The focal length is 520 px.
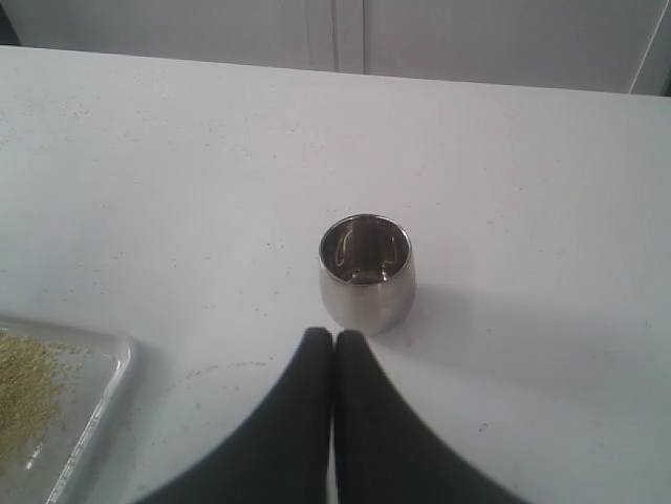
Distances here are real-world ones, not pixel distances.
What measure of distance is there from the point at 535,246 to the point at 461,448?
0.198 metres

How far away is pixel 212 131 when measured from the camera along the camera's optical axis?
61.8 centimetres

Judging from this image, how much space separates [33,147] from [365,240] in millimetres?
449

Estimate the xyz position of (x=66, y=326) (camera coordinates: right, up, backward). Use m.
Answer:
(-0.224, -0.080, -0.436)

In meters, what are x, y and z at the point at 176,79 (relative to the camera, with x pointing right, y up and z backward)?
(-0.214, 0.204, -0.706)

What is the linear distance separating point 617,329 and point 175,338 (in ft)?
1.145

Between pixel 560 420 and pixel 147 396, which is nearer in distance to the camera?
pixel 560 420

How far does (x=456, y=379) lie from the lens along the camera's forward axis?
0.383 m

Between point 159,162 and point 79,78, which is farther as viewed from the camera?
point 79,78

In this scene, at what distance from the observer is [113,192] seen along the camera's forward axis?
55.2 cm

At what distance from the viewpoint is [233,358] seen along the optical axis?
0.409 metres

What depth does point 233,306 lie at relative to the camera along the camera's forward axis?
0.442m

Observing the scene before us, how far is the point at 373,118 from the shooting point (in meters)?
0.612

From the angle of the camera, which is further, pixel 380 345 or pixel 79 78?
pixel 79 78

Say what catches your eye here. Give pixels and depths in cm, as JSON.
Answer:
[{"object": "tray", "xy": [110, 378], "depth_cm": 40.1}, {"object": "steel cup", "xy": [365, 271], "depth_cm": 43.0}]

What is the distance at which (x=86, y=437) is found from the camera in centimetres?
37.0

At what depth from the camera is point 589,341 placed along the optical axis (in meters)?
0.397

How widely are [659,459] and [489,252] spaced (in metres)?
0.194
